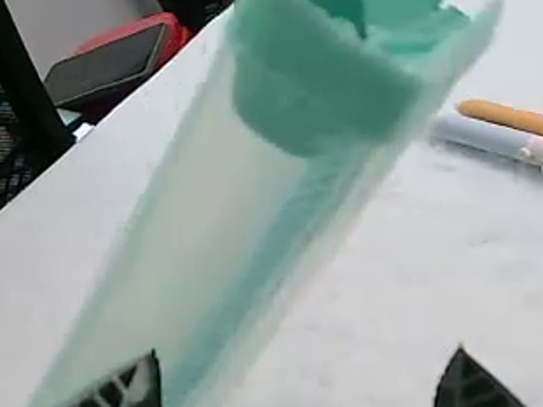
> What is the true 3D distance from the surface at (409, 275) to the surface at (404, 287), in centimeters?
0.6 cm
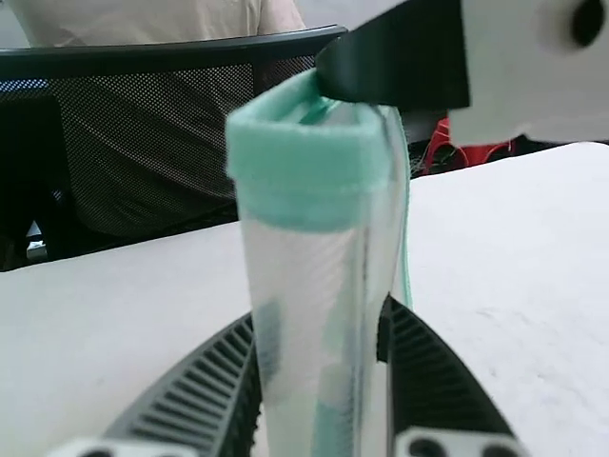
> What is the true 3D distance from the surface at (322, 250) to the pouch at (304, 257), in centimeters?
0.4 cm
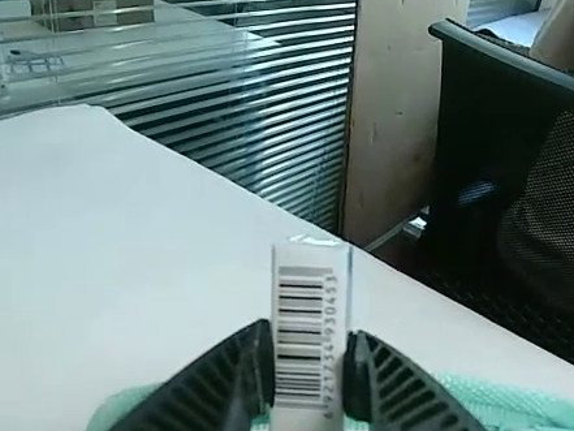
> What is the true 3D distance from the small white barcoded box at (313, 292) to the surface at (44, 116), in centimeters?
62.8 cm
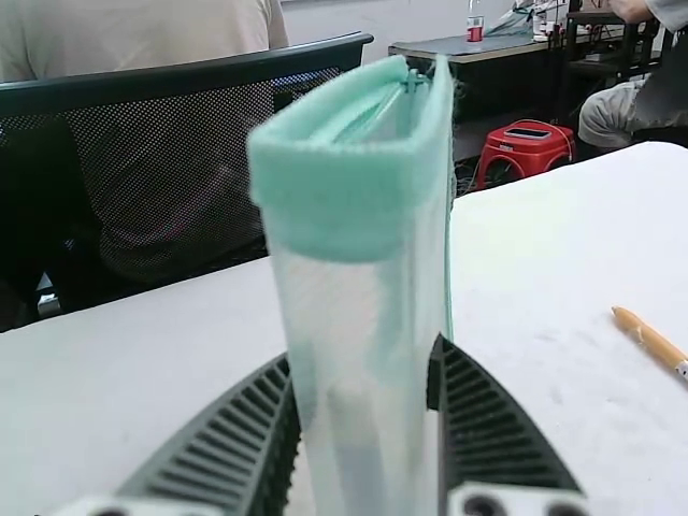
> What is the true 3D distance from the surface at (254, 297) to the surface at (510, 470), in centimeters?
36.8 cm
